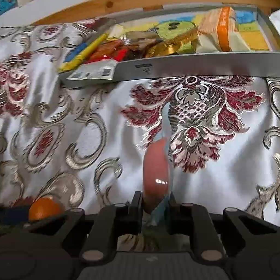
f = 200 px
3D distance between the spot at pixel (208,76) and the wall near (57,0) - 58.1cm
the wall near (57,0) depth value - 50.0cm
the spot at pixel (58,272) distance from viewpoint - 4.4cm
distance camera to the spot at pixel (92,191) - 20.4cm
distance from the spot at pixel (255,125) to the spot at pixel (117,142) - 15.0cm
